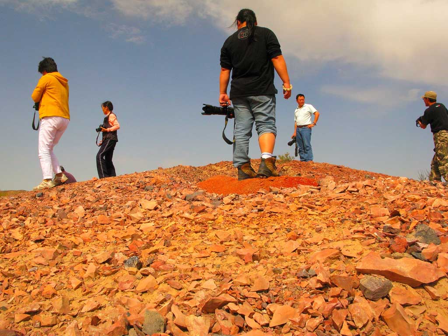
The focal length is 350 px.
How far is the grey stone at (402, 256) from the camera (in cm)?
227.0
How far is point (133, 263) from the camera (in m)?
2.584
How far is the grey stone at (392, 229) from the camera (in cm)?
260.5
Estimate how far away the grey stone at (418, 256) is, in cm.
225.8
